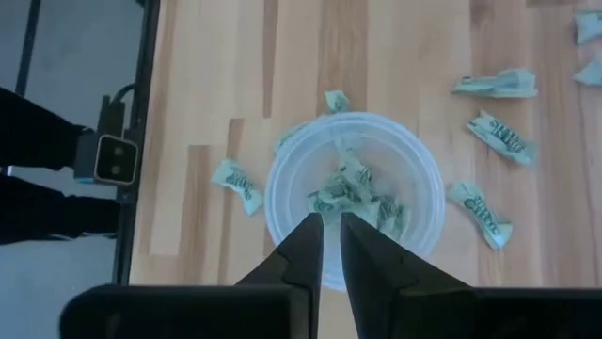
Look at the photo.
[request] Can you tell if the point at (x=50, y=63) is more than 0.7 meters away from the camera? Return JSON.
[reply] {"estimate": true}
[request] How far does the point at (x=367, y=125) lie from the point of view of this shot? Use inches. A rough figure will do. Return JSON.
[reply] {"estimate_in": 8}
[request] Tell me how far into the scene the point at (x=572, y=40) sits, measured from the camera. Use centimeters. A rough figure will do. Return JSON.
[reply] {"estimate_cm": 24}
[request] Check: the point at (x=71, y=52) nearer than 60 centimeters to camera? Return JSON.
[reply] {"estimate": false}
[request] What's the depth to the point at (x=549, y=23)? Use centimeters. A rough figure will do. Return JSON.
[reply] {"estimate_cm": 25}
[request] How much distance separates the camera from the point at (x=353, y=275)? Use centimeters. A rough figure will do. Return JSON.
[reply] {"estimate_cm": 9}
